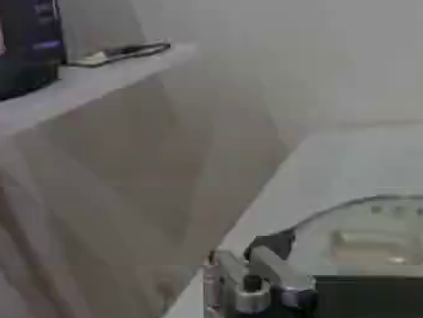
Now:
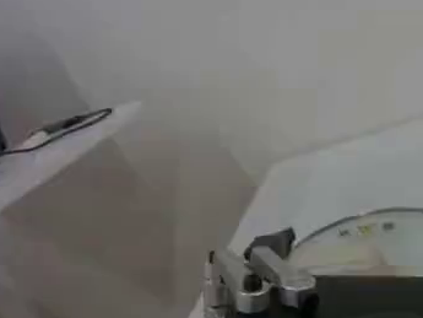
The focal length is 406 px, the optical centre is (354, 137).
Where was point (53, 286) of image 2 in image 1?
[74, 204]
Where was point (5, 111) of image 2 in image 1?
[68, 28]
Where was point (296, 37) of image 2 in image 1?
[359, 12]
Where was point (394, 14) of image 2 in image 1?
out of view
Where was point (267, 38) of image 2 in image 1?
[331, 8]
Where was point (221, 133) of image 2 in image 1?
[264, 91]
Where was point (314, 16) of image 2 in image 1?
out of view
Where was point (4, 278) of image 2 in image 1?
[32, 186]
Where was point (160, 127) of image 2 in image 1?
[207, 73]
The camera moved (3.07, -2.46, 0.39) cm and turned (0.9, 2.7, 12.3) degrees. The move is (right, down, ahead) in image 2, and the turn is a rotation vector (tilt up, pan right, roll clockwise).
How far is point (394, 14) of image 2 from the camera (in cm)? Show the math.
In image 1: out of view, so can't triangulate
Estimated depth ≈ 64.9 cm
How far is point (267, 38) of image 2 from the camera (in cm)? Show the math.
In image 1: (331, 8)
Lens distortion: small
With the camera's turn undone = (331, 8) rotated by (-0.9, -2.7, -12.3) degrees = (286, 24)
Shift in x = 286 - 267 = 19 px
Pixels from centre = 286 - 354 = -68 px
Depth = (focal length × move right - pixels from centre × move ahead) / shift = (406 × 3.07 - (-68) × 0.39) / 19 = (1246.42 - (-26.52)) / 19 = 1272.94 / 19 = 67.0 cm
